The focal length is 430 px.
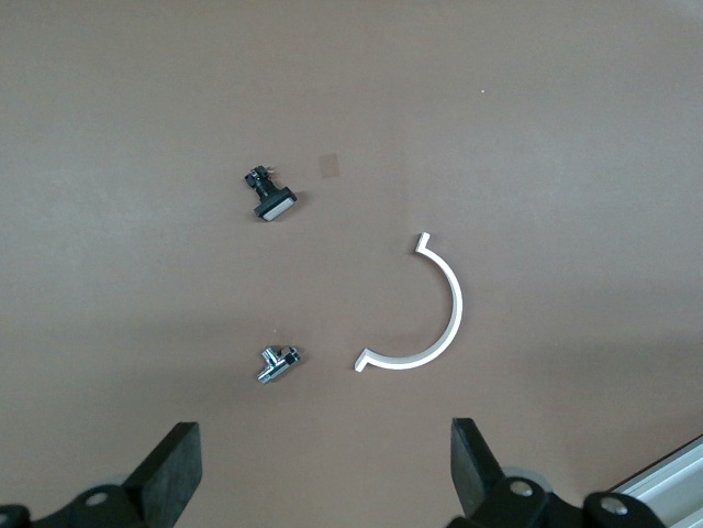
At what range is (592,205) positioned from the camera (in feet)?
1.760

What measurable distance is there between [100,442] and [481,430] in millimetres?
508

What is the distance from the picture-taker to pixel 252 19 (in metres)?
0.528

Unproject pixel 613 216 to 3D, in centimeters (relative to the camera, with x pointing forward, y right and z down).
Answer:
(53.7, 32.9, -6.7)

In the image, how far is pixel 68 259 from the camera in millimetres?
550

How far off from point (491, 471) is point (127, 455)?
599 millimetres

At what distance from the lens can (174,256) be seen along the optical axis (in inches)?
21.58

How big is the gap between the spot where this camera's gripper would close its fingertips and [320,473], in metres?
0.453

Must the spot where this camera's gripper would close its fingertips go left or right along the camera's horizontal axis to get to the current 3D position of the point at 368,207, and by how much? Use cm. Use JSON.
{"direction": "right", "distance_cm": 2.8}

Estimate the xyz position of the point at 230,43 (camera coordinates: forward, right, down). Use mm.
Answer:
(531, -157, -283)

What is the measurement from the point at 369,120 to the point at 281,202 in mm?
152

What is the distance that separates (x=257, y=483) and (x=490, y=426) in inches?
12.54

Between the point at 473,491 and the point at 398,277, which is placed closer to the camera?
the point at 473,491

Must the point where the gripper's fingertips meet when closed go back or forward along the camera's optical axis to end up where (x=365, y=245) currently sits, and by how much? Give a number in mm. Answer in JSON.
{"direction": "forward", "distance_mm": 380}

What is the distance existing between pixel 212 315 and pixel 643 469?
23.61 inches

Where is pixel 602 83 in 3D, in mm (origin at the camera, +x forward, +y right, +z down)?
(527, 309, -232)

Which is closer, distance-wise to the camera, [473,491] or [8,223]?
[473,491]

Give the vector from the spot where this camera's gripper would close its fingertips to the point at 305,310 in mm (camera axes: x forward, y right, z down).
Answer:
(386, -53, -8)

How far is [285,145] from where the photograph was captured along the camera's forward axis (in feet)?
1.763

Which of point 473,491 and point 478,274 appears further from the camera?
point 478,274

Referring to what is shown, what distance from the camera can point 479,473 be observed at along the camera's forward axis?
114 mm

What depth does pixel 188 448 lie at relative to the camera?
0.459 ft

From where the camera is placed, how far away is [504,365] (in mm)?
551

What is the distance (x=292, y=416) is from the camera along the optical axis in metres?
0.559

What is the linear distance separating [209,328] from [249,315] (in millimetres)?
57
